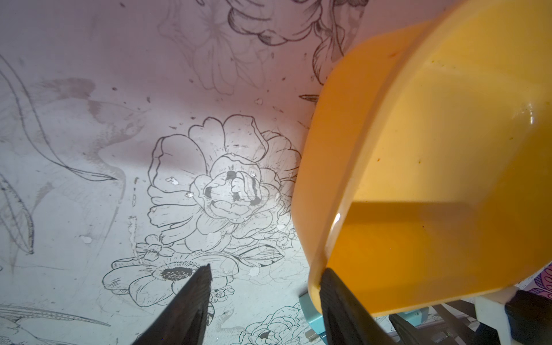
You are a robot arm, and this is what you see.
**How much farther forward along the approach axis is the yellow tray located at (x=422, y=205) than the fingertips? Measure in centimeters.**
10.2

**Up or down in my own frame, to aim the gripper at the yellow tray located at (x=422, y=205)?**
down

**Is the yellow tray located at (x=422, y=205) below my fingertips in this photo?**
no

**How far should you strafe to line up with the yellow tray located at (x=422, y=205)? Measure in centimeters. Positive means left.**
-16.2

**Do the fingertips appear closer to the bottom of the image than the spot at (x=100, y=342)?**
no

